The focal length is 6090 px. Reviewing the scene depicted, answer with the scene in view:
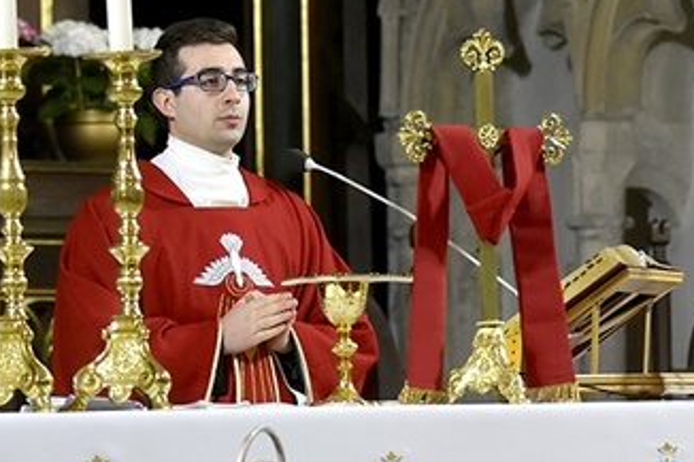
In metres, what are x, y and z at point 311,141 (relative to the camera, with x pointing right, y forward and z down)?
(-0.13, 22.83, -0.34)

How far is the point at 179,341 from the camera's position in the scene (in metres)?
11.5

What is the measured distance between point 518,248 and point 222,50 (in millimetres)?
2182

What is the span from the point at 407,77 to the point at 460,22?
29cm

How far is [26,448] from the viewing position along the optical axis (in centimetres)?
874

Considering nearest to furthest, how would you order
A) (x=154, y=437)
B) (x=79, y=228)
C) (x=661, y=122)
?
1. (x=154, y=437)
2. (x=79, y=228)
3. (x=661, y=122)

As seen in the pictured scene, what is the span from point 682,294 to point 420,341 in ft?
35.4

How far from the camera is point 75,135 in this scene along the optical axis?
64.5 feet

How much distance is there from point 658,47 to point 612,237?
27.0 inches

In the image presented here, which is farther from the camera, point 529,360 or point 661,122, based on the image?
point 661,122

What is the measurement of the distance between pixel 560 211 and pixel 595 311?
11363 millimetres

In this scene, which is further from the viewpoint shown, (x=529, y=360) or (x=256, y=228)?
(x=256, y=228)

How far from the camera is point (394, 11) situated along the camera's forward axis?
2251cm

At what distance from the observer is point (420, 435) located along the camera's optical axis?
919 centimetres

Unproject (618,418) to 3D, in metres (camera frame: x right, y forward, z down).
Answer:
(0.42, 9.43, 0.29)

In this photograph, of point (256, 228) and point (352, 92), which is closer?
point (256, 228)

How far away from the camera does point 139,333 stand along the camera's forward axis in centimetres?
940

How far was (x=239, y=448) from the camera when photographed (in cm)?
896

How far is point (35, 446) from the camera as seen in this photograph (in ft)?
28.7

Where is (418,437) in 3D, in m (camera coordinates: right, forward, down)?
(0.11, 9.19, 0.31)

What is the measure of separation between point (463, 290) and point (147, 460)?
44.1 feet

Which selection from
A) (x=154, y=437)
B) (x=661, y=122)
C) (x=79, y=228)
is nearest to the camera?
(x=154, y=437)

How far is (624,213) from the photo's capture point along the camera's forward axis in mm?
21230
